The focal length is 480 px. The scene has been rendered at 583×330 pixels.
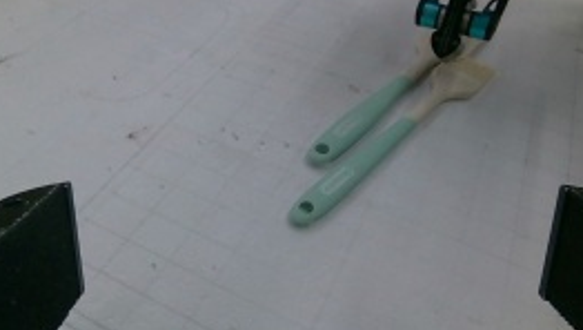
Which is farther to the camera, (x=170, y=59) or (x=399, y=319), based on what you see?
(x=170, y=59)

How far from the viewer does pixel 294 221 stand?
0.24 meters

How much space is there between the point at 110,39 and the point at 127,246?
18.1 centimetres

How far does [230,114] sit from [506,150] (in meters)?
0.17

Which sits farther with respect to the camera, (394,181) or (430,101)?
(430,101)

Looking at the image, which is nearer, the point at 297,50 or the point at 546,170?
the point at 546,170

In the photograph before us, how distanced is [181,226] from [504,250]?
6.24 inches

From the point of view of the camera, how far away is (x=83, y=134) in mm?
269

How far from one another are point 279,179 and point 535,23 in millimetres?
288

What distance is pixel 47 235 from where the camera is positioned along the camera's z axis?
0.08 meters

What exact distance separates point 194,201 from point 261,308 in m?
0.07

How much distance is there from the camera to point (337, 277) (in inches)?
8.71

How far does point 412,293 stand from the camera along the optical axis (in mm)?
219

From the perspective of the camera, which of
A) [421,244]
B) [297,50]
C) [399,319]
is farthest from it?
[297,50]

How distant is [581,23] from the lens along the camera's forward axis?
0.42 metres

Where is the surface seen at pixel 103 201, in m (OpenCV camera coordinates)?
(-0.094, 0.018, 0.236)

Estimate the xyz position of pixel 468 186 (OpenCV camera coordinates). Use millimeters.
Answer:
(97, 12, 271)

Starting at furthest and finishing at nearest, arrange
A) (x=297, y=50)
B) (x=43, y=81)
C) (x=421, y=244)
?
1. (x=297, y=50)
2. (x=43, y=81)
3. (x=421, y=244)

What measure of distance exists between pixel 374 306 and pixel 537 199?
0.12 metres

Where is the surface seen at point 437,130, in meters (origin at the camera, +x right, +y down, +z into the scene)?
(0.089, -0.021, 0.302)

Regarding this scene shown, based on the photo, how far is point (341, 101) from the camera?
31.3 centimetres

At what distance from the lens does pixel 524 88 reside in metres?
0.34

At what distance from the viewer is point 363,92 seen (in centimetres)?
32.4
